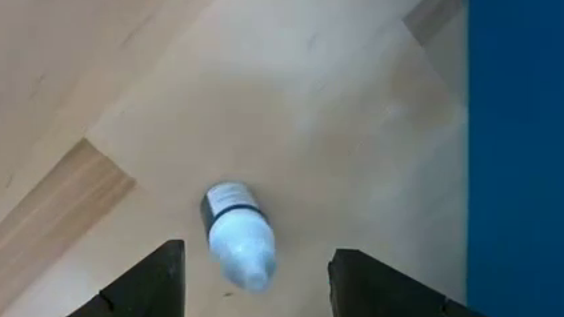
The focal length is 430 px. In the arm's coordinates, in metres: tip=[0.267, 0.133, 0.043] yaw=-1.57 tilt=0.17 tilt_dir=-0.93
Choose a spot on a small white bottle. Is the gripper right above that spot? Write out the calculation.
Small white bottle: pixel (238, 232)
Going straight down, the gripper lands at: (255, 247)
Error right in the picture: about -0.004 m
Error up in the picture: about 0.002 m
Picture right, in the arm's axes = (cos(yaw), sin(yaw)) = (cos(-1.57), sin(-1.57)) = (0.001, -1.000)
Picture up, in the arm's axes = (-sin(yaw), cos(yaw)) = (1.000, 0.001)
Move = error right * picture right + error up * picture up = -0.004 * (0.001, -1.000) + 0.002 * (1.000, 0.001) = (0.002, 0.004) m
New position = tip + move = (0.267, 0.133) + (0.002, 0.004) = (0.269, 0.137) m
Length of the move = sqrt(0.002^2 + 0.004^2) = 0.004 m
Lined up (within 0.02 m)? 0.004 < 0.02, so yes
